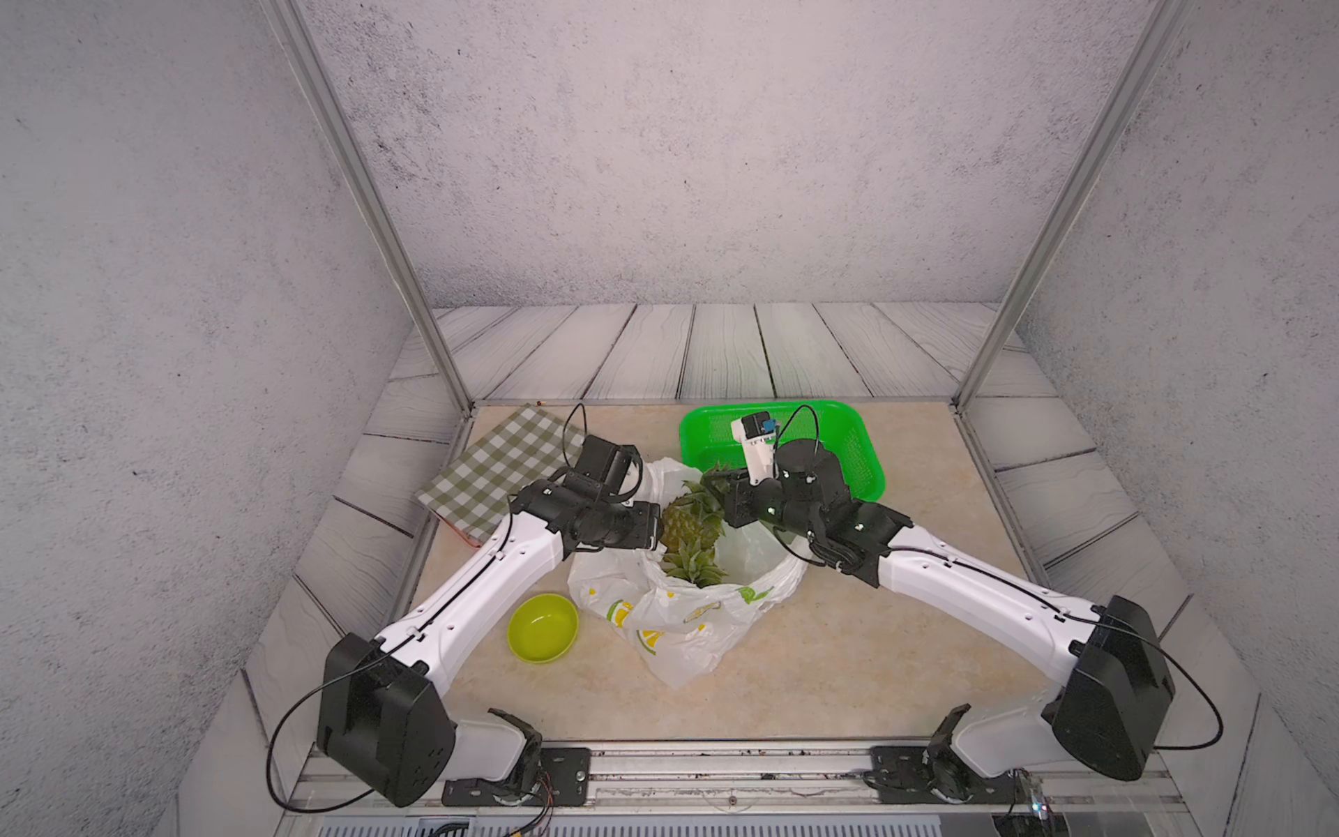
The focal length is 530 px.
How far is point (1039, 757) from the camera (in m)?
0.534
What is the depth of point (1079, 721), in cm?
43.4
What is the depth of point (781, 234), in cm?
96.6
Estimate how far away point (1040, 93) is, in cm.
79.9
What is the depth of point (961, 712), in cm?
66.9
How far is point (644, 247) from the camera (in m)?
0.986
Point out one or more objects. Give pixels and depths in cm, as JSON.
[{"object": "aluminium base rail", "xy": [902, 773], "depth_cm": 74.5}, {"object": "lime green bowl", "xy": [543, 629], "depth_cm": 86.3}]
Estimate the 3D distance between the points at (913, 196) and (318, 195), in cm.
95.8
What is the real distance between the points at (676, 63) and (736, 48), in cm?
8.8
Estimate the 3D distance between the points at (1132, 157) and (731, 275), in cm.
64.2
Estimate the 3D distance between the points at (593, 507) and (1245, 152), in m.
0.884
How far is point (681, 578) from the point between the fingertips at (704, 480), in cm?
14.3
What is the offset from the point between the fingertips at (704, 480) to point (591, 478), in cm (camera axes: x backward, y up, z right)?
14.4, 1.3, -14.1
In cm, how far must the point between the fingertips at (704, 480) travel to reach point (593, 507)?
22.1
